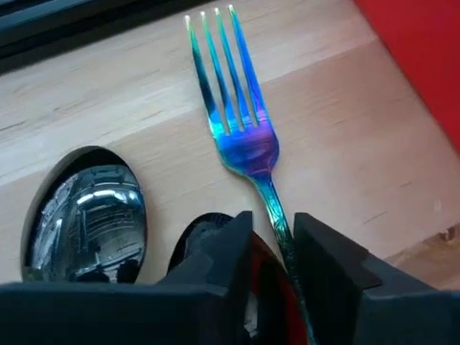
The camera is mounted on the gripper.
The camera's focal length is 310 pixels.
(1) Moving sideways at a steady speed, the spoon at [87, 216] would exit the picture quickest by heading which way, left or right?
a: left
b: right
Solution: a
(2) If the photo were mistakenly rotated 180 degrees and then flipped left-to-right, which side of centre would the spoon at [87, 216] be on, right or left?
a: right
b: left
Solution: b
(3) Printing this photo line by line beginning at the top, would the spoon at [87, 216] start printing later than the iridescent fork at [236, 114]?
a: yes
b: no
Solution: a
